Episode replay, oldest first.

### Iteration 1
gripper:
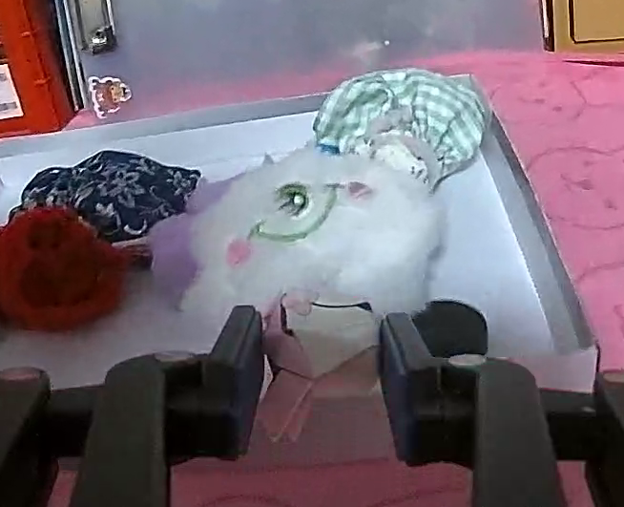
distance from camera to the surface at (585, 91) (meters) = 0.407
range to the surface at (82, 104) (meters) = 0.539

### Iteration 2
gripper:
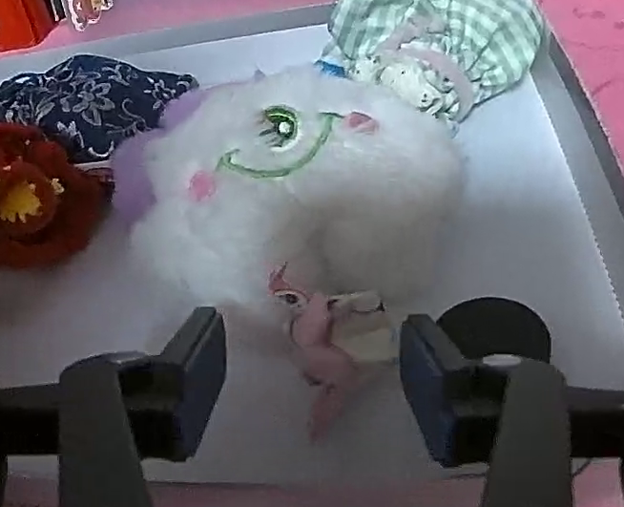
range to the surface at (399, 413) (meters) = 0.182
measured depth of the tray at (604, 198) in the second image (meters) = 0.199
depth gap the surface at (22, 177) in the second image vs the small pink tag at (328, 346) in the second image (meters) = 0.040

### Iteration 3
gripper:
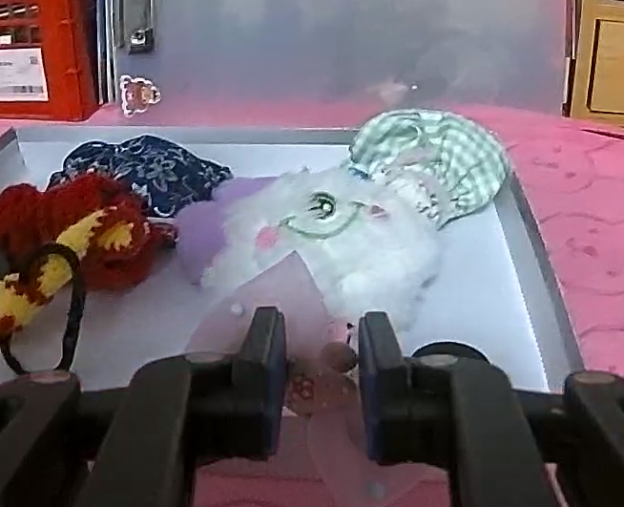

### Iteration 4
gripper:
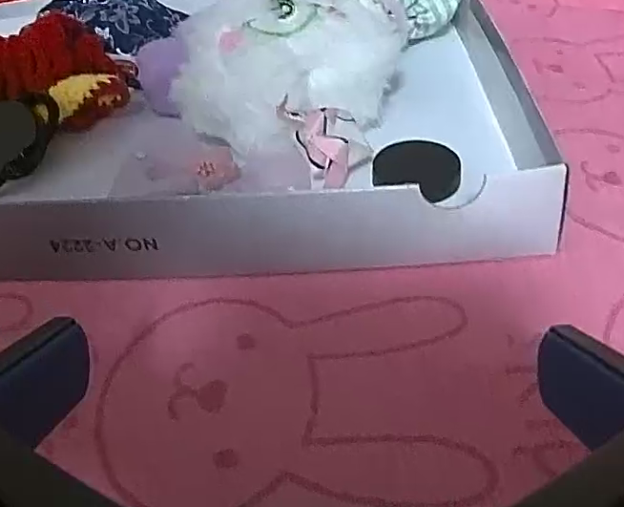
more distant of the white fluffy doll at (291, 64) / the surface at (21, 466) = white fluffy doll at (291, 64)
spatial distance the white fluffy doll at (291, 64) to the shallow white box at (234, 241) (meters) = 0.081
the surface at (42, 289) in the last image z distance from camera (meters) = 0.234
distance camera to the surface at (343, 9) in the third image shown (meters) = 0.475
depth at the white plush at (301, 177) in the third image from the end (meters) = 0.187
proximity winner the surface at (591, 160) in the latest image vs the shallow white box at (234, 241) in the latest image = shallow white box at (234, 241) in the latest image
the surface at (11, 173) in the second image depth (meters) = 0.214
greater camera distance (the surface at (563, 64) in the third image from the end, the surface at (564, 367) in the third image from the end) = surface at (563, 64) in the third image from the end
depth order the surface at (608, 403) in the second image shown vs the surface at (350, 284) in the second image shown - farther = surface at (350, 284) in the second image shown
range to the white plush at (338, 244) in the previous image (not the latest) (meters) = 0.277
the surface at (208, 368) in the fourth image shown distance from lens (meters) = 0.205
